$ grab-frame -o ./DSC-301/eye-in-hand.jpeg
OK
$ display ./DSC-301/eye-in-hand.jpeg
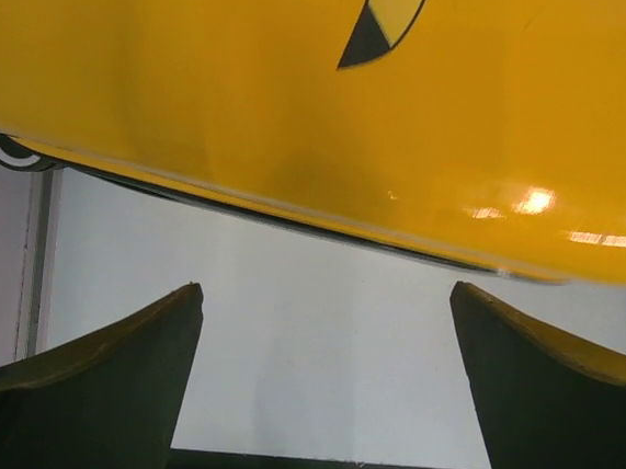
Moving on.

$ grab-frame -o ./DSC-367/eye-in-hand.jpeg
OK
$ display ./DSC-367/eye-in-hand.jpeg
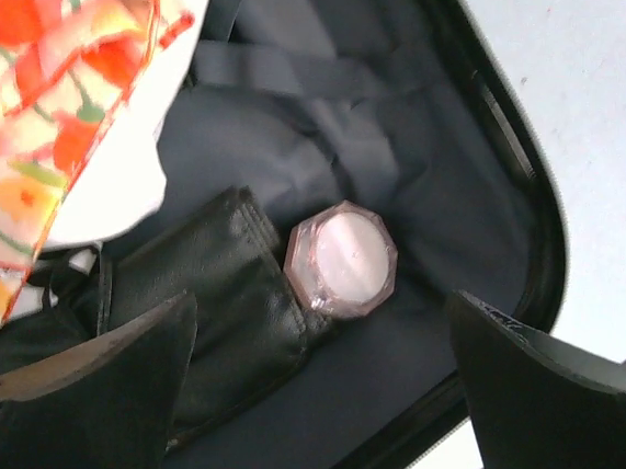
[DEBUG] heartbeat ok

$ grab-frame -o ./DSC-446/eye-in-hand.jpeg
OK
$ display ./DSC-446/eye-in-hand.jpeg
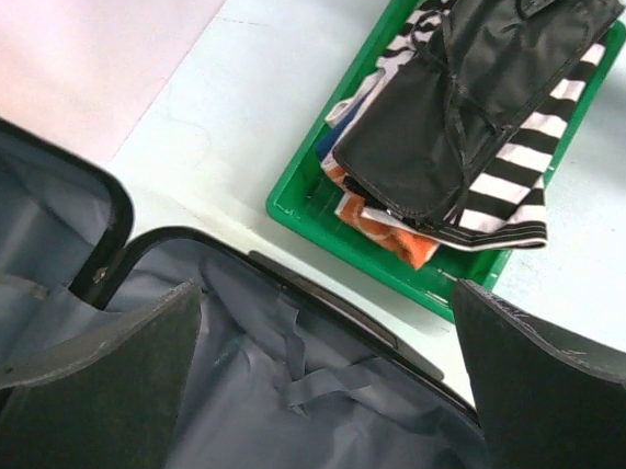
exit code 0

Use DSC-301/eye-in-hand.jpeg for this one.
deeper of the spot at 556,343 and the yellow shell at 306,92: yellow shell at 306,92
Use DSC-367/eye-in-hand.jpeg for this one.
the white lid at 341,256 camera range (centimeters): 24.9
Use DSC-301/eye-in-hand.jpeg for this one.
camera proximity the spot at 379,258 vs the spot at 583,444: spot at 583,444
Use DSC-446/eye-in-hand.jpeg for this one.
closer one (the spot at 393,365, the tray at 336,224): spot at 393,365
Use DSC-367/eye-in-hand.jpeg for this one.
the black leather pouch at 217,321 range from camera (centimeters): 25.5
